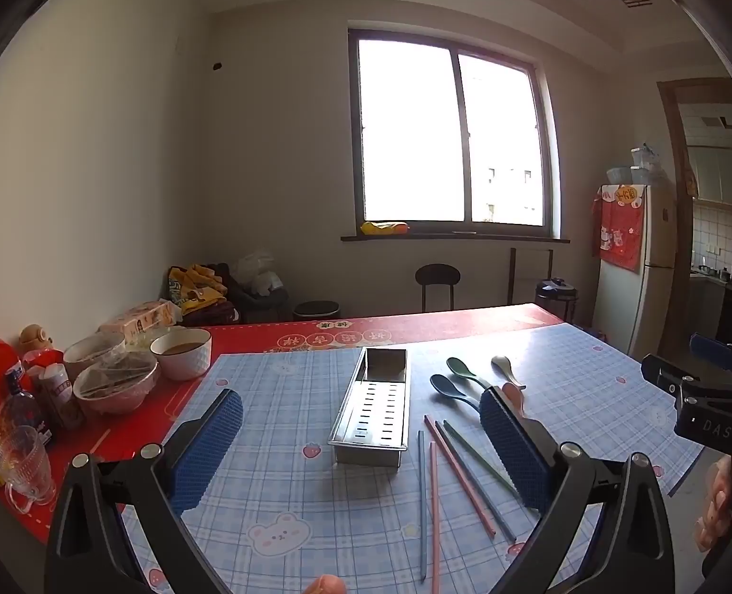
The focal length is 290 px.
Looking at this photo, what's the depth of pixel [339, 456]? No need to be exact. approximately 33 cm
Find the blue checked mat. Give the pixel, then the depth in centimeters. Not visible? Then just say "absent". [275, 469], 32 cm
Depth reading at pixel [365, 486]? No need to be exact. approximately 29 cm
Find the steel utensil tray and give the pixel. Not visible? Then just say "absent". [370, 407]
